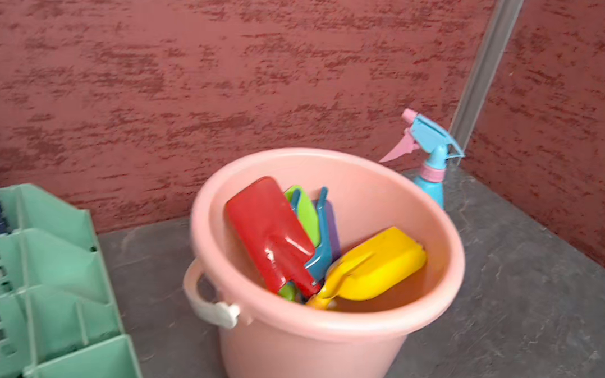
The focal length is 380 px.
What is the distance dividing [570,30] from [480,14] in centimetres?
15.0

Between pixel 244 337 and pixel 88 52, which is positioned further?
pixel 88 52

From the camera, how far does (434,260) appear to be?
12.21 inches

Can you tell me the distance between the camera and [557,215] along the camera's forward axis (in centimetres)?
69.9

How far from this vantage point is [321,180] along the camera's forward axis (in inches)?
15.68

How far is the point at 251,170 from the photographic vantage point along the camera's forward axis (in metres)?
0.362

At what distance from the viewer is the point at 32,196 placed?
0.444 m

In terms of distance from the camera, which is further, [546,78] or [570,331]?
[546,78]

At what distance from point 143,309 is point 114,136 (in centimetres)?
20.8

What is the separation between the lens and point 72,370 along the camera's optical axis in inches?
11.13

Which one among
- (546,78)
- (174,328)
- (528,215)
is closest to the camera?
(174,328)

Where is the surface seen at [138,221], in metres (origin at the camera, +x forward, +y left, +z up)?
(0.567, 0.244, -0.047)

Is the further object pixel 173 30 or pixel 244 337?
pixel 173 30

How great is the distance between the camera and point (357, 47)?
614 millimetres

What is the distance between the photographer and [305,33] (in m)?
0.555

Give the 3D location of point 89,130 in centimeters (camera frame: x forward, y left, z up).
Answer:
(47.4, 25.9, 6.4)

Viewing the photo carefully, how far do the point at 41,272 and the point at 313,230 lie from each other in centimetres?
28.9

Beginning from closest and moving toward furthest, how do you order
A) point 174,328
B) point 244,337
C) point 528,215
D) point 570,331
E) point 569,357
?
point 244,337 → point 174,328 → point 569,357 → point 570,331 → point 528,215

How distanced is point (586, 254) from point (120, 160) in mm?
782

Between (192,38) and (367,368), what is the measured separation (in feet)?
1.329

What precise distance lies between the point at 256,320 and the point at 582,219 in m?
0.677

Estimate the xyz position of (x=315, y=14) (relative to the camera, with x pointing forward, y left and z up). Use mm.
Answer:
(548, -18, 225)

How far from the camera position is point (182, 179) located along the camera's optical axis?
0.571 metres
